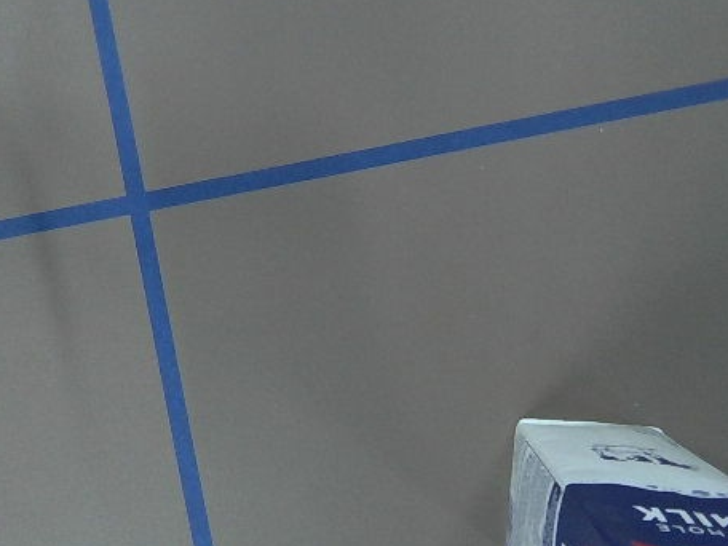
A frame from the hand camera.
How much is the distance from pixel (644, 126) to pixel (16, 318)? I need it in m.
0.339 metres

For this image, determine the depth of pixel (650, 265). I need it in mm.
It's roughly 378 millimetres from the lens.

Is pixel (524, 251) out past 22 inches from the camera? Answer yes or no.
no

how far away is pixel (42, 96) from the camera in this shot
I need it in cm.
I'd estimate 38.9 centimetres.

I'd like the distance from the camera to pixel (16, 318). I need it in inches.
Pixel (16, 318) sits about 15.4 inches away.

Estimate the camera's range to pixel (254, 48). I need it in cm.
About 38.5 centimetres.

